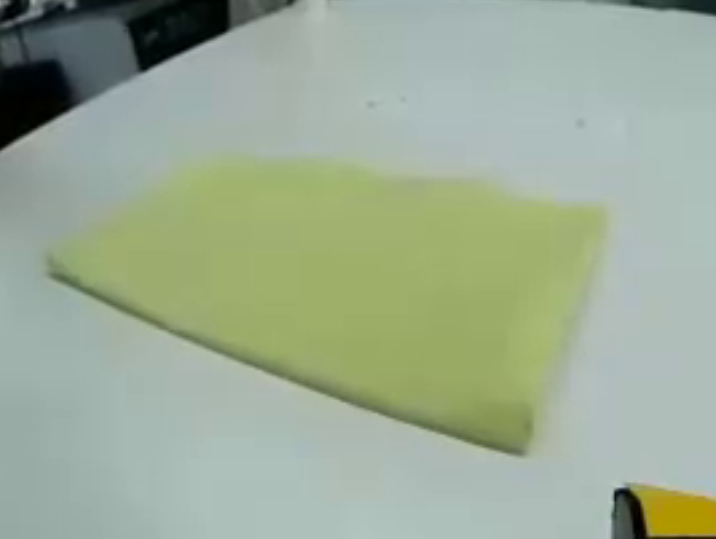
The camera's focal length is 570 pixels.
spatial distance pixel <52, 92> to pixel <344, 475> (cm): 276.4
viewer distance to pixel <223, 231> (cm): 41.5
straight-line distance pixel <25, 288> to pixel <703, 172> (cm): 56.4
depth to pixel <703, 172> (cm): 41.3
camera depth of pixel <52, 92> (cm): 238.6
viewer distance to pixel <344, 475> (cm): 24.7
pixel <553, 374> range from camera (cm): 27.9
